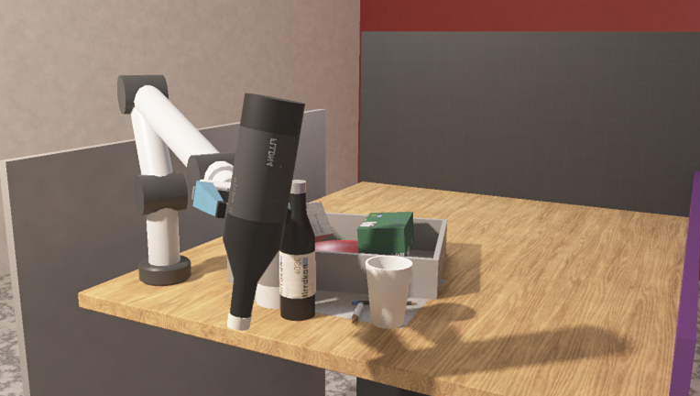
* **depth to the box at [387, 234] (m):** 1.32
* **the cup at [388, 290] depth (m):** 1.09
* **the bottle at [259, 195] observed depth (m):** 0.83
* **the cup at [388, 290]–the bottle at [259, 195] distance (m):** 0.34
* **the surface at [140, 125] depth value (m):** 1.31
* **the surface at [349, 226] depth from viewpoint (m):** 1.55
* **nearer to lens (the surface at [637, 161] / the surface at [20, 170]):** surface at [20, 170]
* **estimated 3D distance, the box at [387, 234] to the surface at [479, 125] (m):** 0.87
